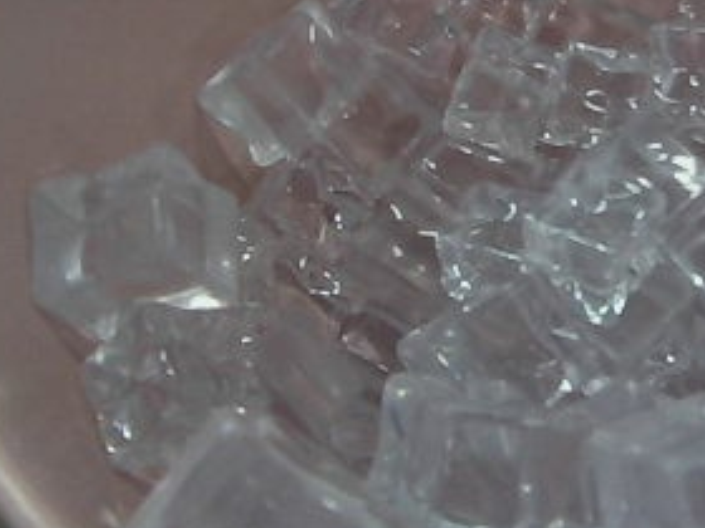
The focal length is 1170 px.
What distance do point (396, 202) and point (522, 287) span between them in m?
0.03

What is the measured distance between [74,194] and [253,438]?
0.06 m

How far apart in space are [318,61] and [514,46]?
41 mm

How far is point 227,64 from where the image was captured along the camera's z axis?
0.767 ft

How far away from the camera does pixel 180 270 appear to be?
19.8cm

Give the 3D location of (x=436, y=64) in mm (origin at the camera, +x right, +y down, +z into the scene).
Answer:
(17, -42, 244)

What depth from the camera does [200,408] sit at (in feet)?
0.61

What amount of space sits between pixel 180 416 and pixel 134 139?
0.193 ft

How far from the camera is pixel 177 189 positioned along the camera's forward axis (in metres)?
0.20

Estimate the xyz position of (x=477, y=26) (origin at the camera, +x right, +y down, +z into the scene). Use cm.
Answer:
(2.6, -5.1, 24.8)

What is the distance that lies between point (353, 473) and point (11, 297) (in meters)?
0.06

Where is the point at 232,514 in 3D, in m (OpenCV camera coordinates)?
(-0.015, 0.031, 0.155)

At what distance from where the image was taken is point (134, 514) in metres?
0.16

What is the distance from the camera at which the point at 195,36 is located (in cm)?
23.1

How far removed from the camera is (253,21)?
0.24 meters

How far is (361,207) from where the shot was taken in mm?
236

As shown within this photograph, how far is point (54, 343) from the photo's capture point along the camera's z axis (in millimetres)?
186
